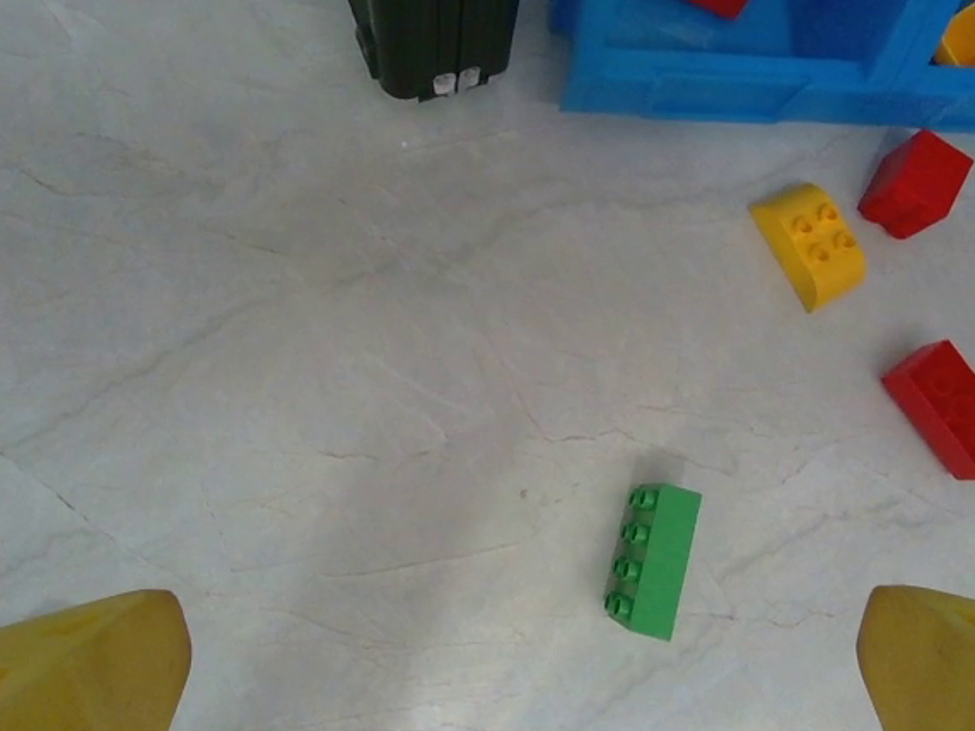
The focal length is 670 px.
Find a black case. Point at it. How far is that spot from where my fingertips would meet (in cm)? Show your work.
Where the fingertips would meet: pixel (521, 624), depth ≈ 9.3 cm
Black case: pixel (432, 17), depth ≈ 26.9 cm
Ahead = object depth − fingertip depth = 26.9 − 9.3 = 17.6 cm
Right of the fingertips ≈ -3.4 cm
Down from the fingertips ≈ -17.8 cm
Total distance = √(ahead² + right² + down²) = √(17.6² + (-3.4)² + (-17.8)²) = 25.3 cm
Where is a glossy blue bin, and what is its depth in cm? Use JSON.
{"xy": [835, 36], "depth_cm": 33.3}
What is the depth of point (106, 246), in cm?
31.0
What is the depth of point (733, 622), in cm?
31.6
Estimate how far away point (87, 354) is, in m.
0.301
